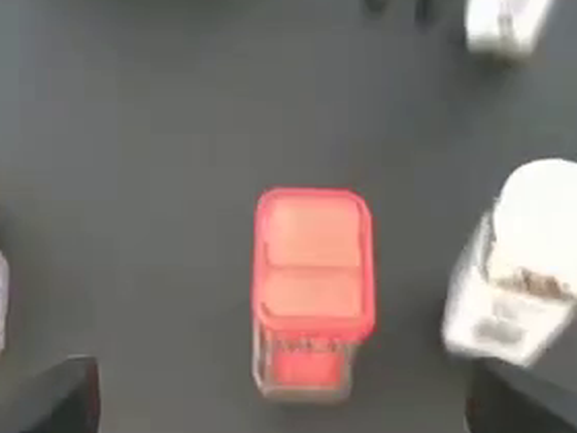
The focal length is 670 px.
Is the red-lidded jar located at (314, 291) narrow enough to fit between gripper fingers opened all the way to 3cm? Return a boolean. False
Is the white lid located at (557, 219) down or up from the red-lidded jar located at (314, 291) as it appears in the image? Up.
in this photo, which way does the red-lidded jar located at (314, 291) have to slide to end up at the white lid located at (557, 219): right or left? Right.
